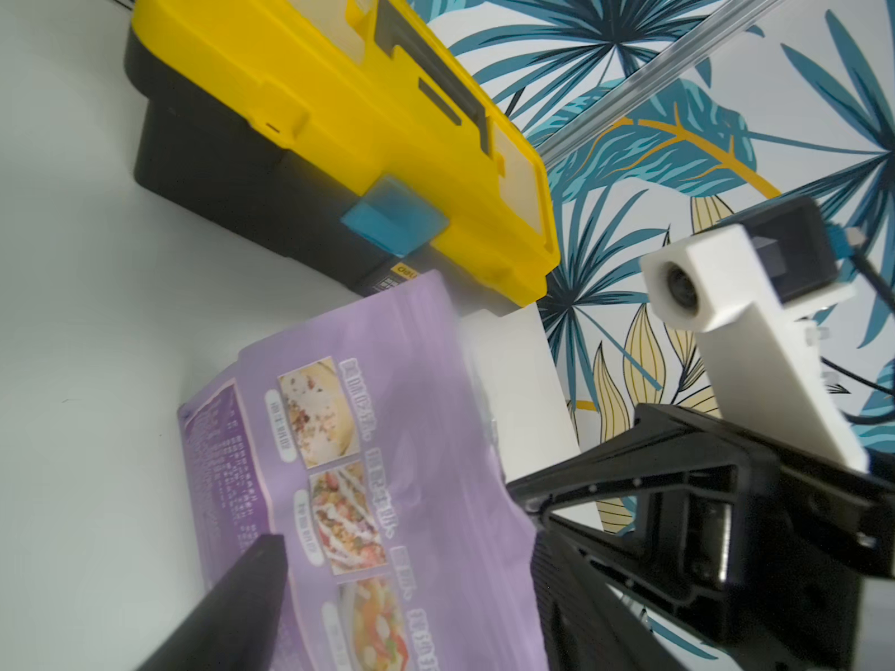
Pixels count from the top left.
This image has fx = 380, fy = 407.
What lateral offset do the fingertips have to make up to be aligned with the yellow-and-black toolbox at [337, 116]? 1.7 inches left.
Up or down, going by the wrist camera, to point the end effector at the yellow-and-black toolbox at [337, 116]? Up.
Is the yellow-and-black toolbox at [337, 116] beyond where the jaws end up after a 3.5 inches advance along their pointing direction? Yes.
